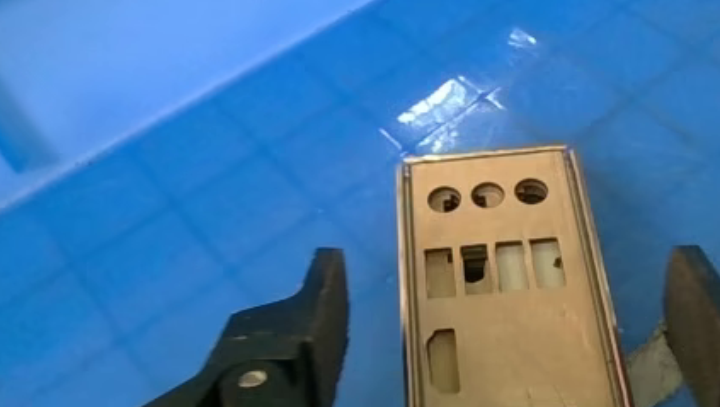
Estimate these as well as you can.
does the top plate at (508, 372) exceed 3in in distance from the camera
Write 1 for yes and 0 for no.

1

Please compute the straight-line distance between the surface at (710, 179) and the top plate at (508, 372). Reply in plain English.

They're about 3.7in apart.

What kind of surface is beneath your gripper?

A shiny blue surface with grid lines

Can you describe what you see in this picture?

A tan, box-like object with round and rectangular cutouts in its top sits on a shiny blue surface between two dark gripper fingers, with a lighter blue object at the upper left.

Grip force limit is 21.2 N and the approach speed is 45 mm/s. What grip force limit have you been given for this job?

The grip force limit is 21.2 N.

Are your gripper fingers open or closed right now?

Open

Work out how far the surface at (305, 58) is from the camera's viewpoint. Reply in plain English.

Maybe 10.5in.

